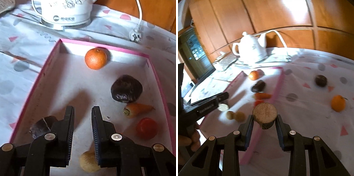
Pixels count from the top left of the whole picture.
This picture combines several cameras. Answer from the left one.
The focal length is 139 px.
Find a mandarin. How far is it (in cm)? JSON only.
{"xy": [96, 58], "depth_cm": 23.3}
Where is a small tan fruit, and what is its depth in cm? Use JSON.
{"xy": [88, 161], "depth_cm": 11.9}
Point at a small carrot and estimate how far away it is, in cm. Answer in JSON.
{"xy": [138, 109], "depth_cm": 17.6}
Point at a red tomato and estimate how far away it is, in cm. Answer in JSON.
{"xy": [146, 128], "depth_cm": 15.3}
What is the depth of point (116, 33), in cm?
36.9
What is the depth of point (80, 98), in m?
0.201
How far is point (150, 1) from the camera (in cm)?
38.1
